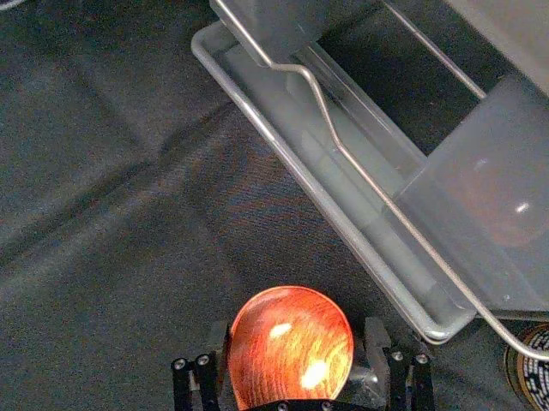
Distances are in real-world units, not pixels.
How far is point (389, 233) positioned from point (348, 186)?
3.5 centimetres

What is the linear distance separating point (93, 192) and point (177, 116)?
72mm

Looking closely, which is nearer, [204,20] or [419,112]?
[419,112]

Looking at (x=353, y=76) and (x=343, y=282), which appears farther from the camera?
(x=353, y=76)

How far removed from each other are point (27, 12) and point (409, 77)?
0.928 ft

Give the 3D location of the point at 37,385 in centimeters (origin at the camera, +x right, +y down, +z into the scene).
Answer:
(-12.6, 9.6, 17.9)

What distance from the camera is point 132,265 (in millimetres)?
196

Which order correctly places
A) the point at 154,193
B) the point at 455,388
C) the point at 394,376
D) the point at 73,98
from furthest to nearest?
the point at 73,98 → the point at 154,193 → the point at 455,388 → the point at 394,376

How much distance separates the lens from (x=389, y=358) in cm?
13.1

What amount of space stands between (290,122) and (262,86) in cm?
3.1

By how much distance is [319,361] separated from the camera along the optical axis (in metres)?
0.16

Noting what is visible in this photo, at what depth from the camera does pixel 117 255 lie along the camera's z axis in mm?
197

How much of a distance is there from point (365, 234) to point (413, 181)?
0.231 ft

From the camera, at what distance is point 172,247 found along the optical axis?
0.20m

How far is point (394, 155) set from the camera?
207 millimetres

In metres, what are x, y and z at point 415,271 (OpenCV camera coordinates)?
(0.077, 0.036, 0.182)

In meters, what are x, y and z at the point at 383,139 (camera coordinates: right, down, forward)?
(0.068, -0.041, 0.208)

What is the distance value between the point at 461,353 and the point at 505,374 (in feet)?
0.07

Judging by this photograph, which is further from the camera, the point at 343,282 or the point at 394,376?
the point at 343,282

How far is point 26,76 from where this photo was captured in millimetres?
233

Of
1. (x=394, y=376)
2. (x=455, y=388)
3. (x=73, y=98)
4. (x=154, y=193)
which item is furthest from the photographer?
(x=73, y=98)

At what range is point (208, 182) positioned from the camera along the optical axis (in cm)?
21.0

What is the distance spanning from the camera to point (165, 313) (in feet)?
0.62
